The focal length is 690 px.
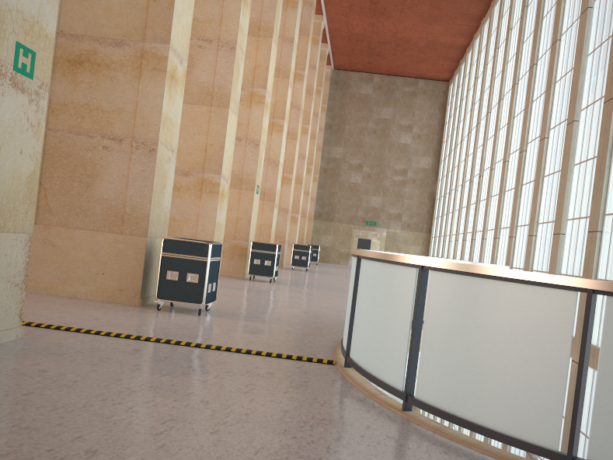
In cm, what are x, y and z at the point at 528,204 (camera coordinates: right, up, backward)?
(853, 97, -2614)

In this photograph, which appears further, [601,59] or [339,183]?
[339,183]

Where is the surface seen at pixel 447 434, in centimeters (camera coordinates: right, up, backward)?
(143, -208, -688)

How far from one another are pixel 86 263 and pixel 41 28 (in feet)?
21.7

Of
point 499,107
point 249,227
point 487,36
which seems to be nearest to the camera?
point 249,227

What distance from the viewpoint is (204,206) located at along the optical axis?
21.4 metres

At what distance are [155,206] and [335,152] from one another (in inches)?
1877

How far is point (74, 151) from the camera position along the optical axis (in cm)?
1499

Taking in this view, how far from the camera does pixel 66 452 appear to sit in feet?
17.2

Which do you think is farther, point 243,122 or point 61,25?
point 243,122

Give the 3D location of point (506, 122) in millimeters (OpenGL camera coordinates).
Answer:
(9575, 5154, -32807)

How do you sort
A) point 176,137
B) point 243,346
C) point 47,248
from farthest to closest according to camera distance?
point 176,137 → point 47,248 → point 243,346

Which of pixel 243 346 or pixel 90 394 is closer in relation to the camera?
pixel 90 394

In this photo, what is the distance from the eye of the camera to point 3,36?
843 centimetres

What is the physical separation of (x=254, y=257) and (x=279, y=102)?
11.0 meters

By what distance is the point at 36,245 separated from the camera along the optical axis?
49.1 ft

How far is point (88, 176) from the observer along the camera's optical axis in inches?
589

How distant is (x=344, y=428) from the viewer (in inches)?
267

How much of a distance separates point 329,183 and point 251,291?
40964 mm

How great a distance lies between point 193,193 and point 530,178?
42.9ft

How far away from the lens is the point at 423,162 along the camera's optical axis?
61350 mm

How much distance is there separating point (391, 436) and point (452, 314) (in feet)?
4.69

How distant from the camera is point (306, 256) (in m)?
40.0
